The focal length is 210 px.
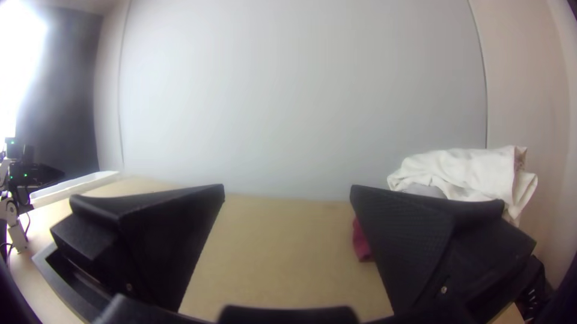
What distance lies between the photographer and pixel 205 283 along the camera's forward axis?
24.4cm

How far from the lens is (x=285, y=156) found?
2.300 feet

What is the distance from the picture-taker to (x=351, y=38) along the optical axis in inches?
23.56

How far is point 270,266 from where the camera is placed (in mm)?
301

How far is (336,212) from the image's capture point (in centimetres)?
48.7

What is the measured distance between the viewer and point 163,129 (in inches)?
33.86

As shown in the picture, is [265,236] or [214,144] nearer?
[265,236]

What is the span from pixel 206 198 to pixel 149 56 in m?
1.162

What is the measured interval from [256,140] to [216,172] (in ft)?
0.752

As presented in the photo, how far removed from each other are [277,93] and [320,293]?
593 mm

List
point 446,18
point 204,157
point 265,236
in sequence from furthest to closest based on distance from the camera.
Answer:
point 204,157, point 446,18, point 265,236

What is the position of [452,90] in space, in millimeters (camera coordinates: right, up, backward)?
(553, 159, -524)

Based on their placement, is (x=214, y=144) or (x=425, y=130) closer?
(x=425, y=130)

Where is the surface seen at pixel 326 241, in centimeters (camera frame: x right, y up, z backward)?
(7.3, -20.6, -36.8)

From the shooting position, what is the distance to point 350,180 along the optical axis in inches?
25.59

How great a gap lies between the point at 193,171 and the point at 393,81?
0.852m

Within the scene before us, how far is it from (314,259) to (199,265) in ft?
0.667

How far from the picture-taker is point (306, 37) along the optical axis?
636 mm

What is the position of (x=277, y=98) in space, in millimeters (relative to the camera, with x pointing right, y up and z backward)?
(-37, 133, -687)

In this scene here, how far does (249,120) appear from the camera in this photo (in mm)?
724

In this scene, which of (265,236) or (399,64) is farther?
(399,64)

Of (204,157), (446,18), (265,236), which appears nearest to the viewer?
(265,236)

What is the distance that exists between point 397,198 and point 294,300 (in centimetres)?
25.7
